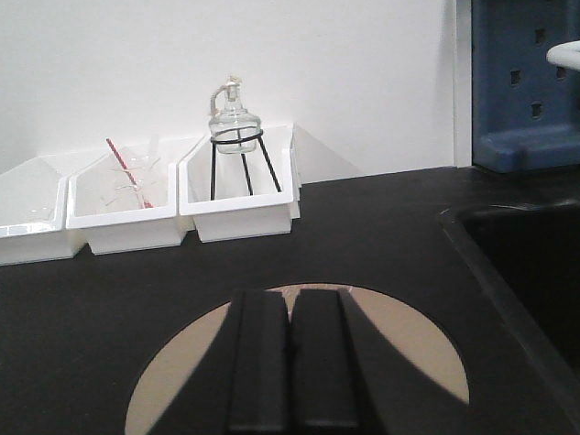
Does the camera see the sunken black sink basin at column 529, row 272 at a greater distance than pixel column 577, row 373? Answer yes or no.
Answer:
yes
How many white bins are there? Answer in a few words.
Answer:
Three white bins
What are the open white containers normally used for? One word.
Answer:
Storage
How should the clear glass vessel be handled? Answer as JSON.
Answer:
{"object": "clear glass vessel", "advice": "Grip it gently and keep it upright, as glass can break"}
